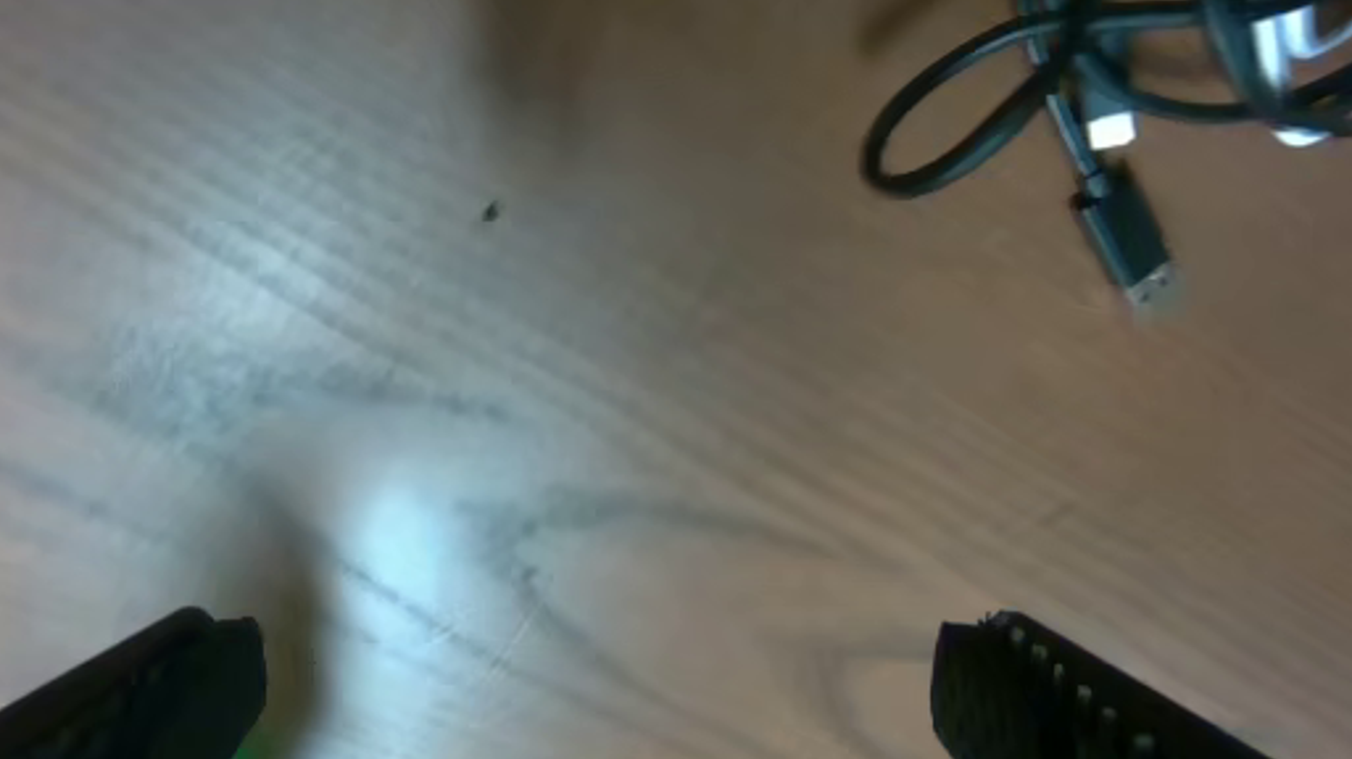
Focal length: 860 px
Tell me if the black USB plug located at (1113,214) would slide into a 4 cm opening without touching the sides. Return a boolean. true
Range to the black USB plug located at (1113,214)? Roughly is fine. 21 cm
